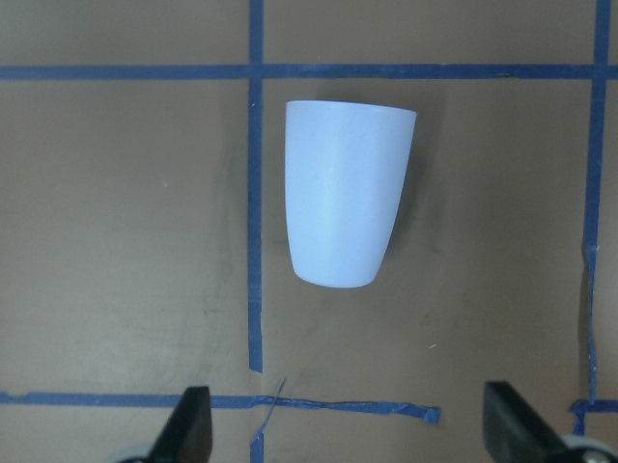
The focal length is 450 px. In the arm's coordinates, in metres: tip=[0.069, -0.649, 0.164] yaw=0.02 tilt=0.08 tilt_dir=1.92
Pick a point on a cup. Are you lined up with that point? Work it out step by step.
Cup: at (346, 149)
Going straight down, the gripper lands at: (334, 303)
Error right in the picture ≈ 0.006 m
Error up in the picture ≈ 0.100 m
Picture right, in the arm's axes = (cos(yaw), sin(yaw)) = (cos(0.02), sin(0.02)) = (1.000, 0.020)
Picture up, in the arm's axes = (-sin(yaw), cos(yaw)) = (-0.020, 1.000)
Move = error right × picture right + error up × picture up = 0.006 × (1.000, 0.020) + 0.100 × (-0.020, 1.000) = (0.004, 0.100) m
Target = tip + move = (0.069, -0.649) + (0.004, 0.100) = (0.073, -0.549) m
Length of the move = √(0.004² + 0.100²) = 0.100 m
Lined up (within 0.02 m)? 0.100 ≥ 0.02, so no
